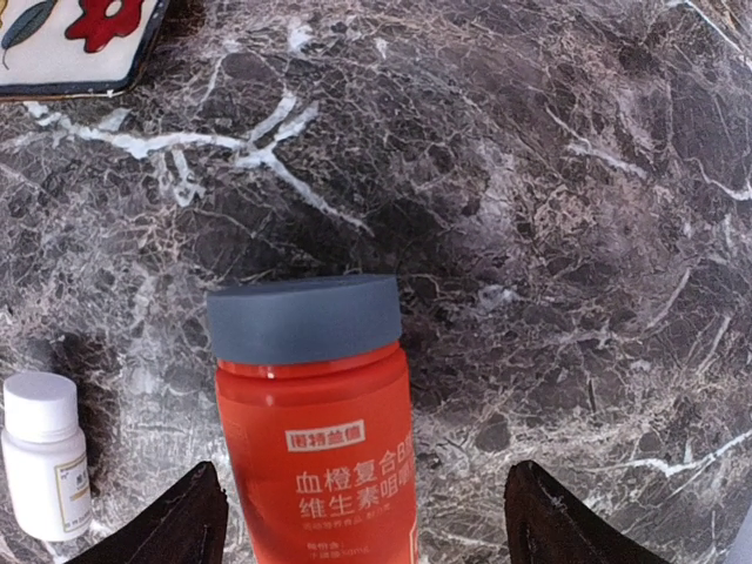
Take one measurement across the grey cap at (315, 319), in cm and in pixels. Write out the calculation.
True span ~ 4.5 cm
Endpoints: (211, 331), (399, 310)
Span in pixels = sqrt((399 - 211)**2 + (331 - 310)**2) = 189 px
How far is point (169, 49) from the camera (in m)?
0.121
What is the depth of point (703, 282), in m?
0.159
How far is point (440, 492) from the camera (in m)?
0.145
